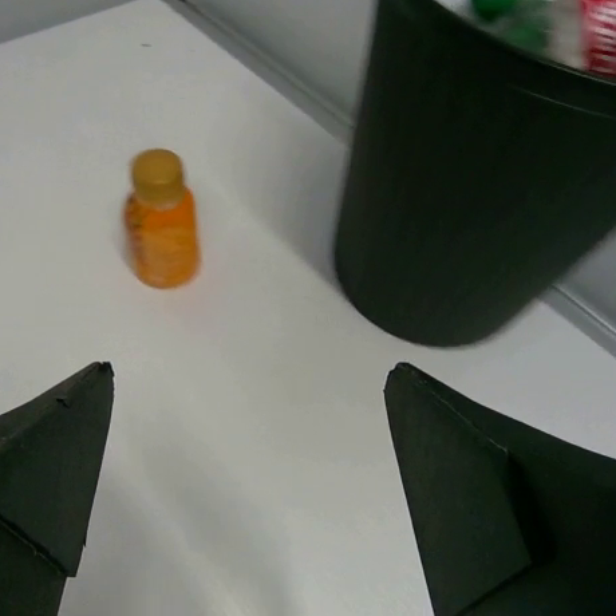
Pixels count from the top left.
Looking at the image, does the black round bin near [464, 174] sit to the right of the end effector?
yes
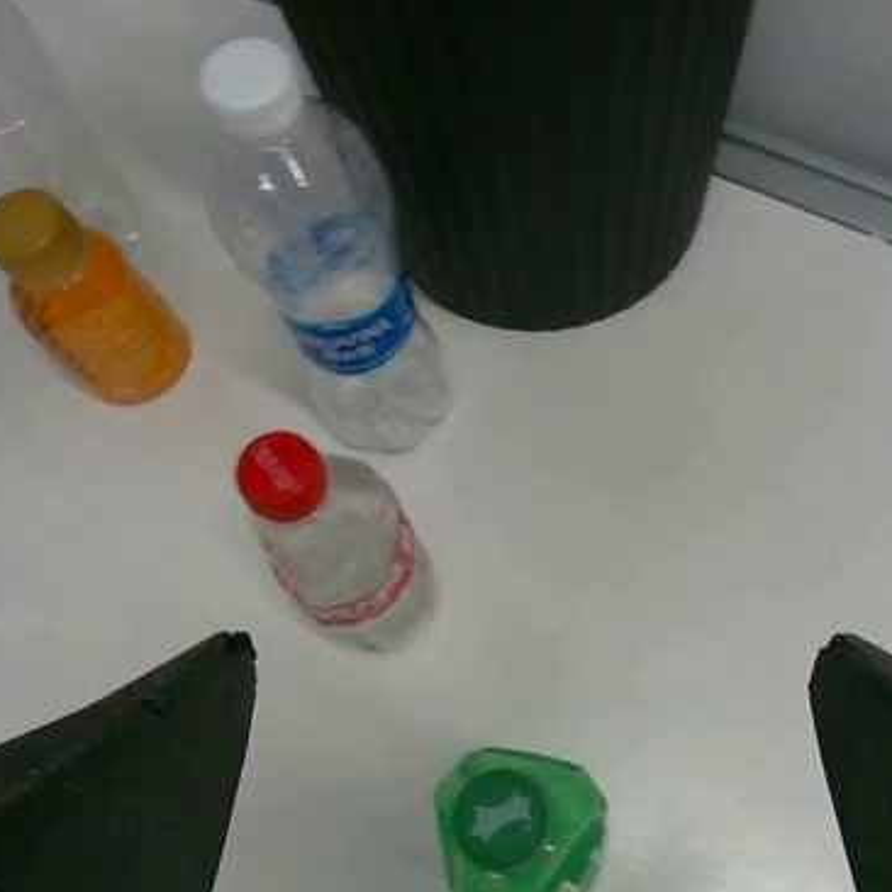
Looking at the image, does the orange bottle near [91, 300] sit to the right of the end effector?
no
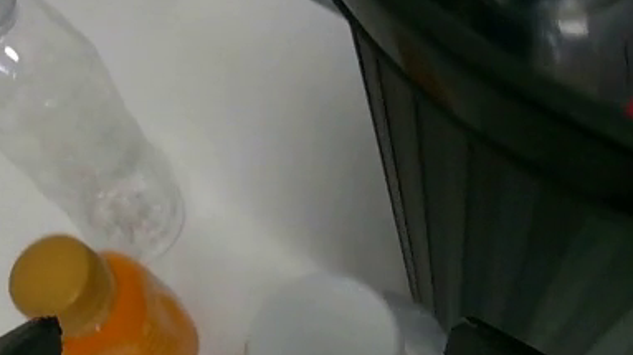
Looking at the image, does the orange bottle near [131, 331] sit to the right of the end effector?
no
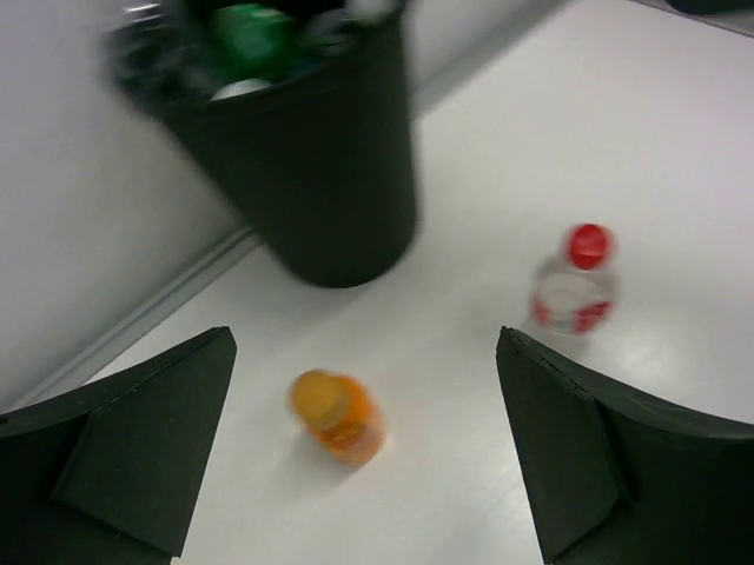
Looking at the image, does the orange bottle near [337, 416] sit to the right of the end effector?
no
